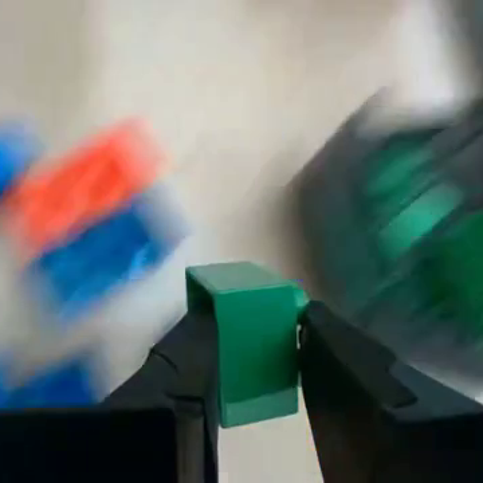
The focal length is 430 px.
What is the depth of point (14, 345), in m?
0.20
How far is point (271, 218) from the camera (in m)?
0.27
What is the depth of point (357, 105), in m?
0.31
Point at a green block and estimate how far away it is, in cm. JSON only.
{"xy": [254, 301], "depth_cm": 9.1}
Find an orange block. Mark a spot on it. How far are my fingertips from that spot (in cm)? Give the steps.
Where the fingertips would meet: at (261, 317), depth ≈ 10.9 cm
Orange block: at (70, 195), depth ≈ 20.7 cm
Ahead = object depth − fingertip depth = 20.7 − 10.9 = 9.8 cm
Right of the fingertips ≈ -8.2 cm
Down from the fingertips ≈ -4.1 cm
Distance = √(ahead² + right² + down²) = √(9.8² + (-8.2)² + (-4.1)²) = 13.4 cm
